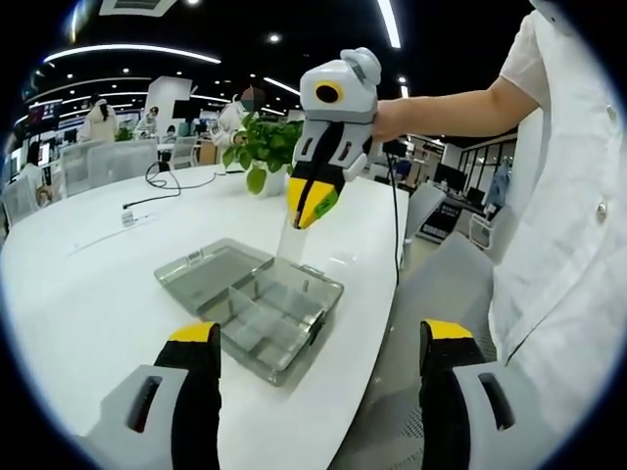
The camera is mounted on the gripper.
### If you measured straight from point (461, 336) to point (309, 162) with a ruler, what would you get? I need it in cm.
19.9 cm

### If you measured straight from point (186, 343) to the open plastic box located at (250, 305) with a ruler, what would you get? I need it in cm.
14.6 cm

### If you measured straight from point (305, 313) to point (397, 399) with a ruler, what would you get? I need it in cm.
17.3 cm

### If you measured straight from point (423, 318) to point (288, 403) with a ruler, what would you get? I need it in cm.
20.6 cm

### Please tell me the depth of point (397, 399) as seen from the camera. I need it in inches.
6.2 in

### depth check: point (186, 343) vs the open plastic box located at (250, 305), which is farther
the open plastic box located at (250, 305)

